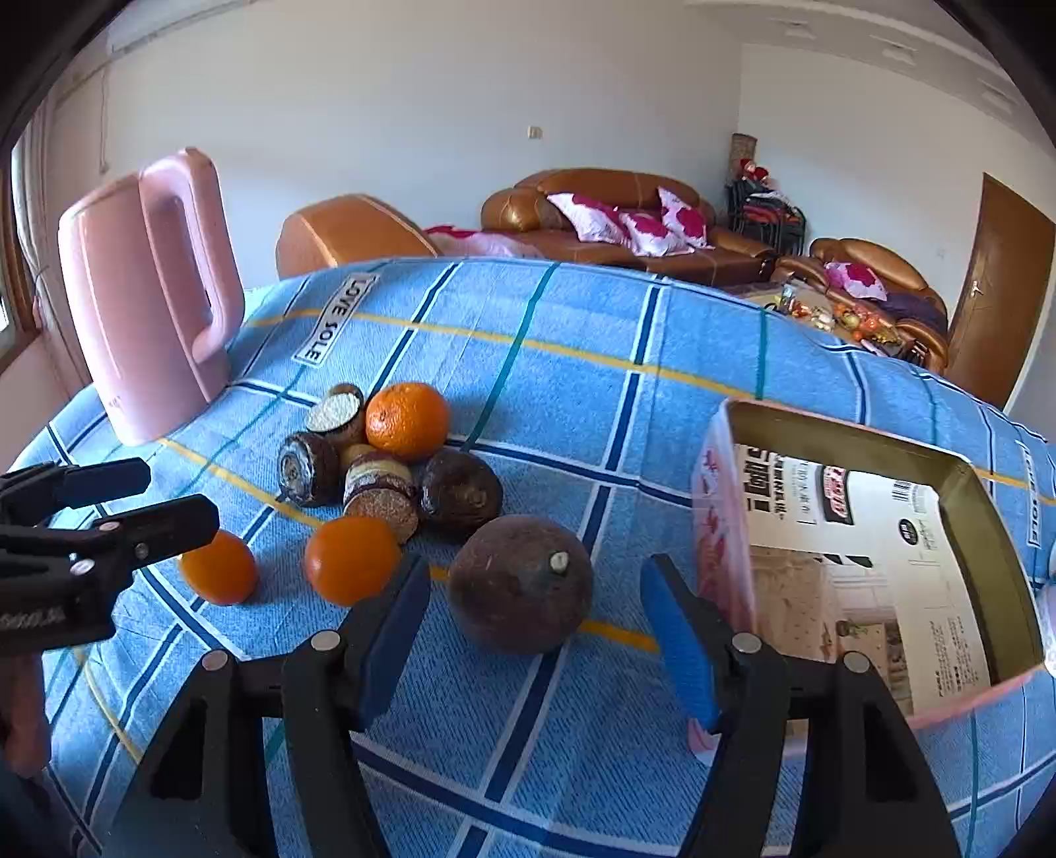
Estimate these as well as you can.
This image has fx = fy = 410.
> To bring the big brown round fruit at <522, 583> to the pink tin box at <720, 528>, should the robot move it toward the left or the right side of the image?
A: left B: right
B
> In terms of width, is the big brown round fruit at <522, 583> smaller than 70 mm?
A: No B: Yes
B
